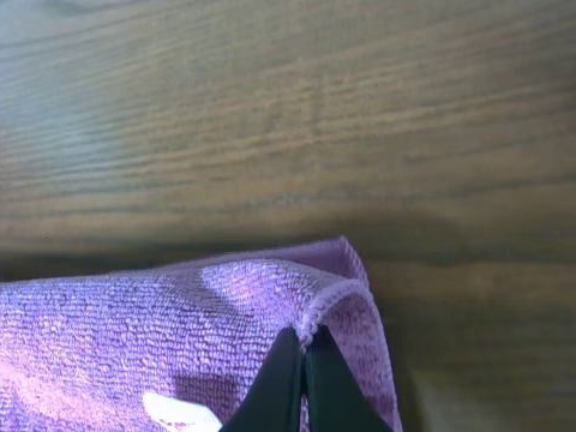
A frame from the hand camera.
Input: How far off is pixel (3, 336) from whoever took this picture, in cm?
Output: 15.6 centimeters
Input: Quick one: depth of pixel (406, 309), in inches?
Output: 5.6 inches
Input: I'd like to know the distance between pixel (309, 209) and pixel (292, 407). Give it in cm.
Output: 11.3 centimeters
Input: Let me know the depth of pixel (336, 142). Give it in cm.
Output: 17.4 centimeters
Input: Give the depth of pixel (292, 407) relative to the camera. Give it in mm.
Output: 60 millimeters
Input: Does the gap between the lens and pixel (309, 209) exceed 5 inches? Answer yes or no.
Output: yes
